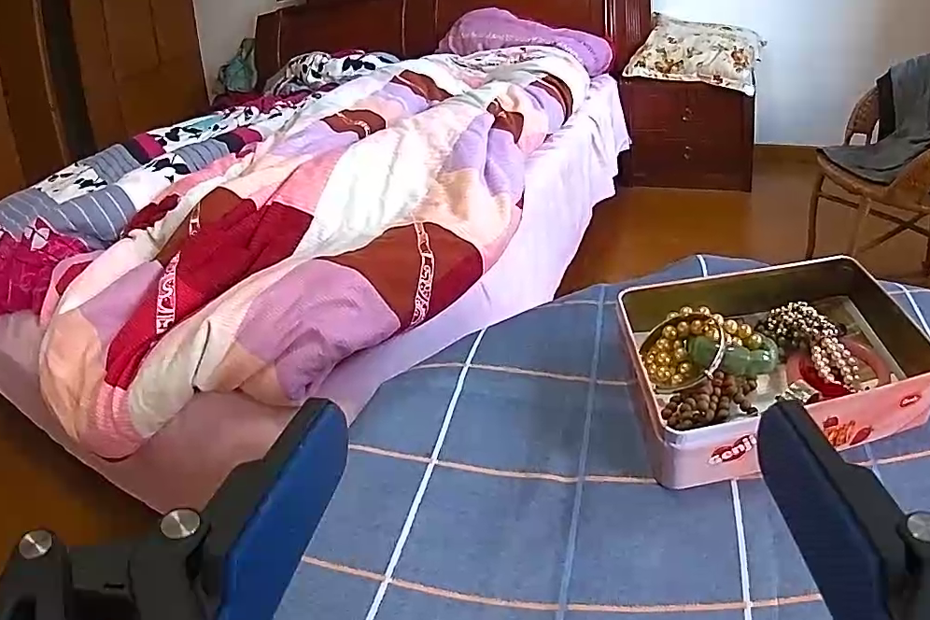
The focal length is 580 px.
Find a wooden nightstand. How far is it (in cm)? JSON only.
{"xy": [692, 133], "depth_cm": 219.0}
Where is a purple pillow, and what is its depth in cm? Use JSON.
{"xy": [485, 27], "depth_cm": 215.1}
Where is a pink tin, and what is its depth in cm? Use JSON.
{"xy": [712, 453], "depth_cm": 29.5}
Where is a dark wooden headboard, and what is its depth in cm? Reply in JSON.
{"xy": [401, 2], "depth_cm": 244.4}
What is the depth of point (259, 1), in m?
2.791
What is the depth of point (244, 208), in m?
0.851
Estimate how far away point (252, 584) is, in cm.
6.3
